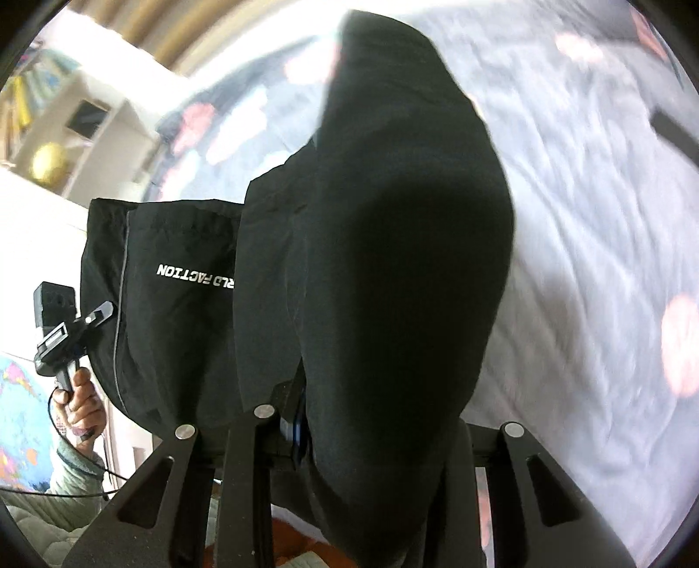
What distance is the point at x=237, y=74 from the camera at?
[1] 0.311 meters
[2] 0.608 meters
[2] 0.608 meters
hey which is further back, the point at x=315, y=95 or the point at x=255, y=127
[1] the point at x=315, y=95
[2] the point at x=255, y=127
[2] the point at x=255, y=127
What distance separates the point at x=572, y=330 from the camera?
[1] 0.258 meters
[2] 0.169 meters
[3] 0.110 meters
[2] 0.169 meters
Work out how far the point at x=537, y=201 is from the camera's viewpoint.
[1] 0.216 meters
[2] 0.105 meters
[1] 0.216 meters
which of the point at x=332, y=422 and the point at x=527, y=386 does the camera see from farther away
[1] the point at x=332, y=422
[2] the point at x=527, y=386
[2] the point at x=527, y=386
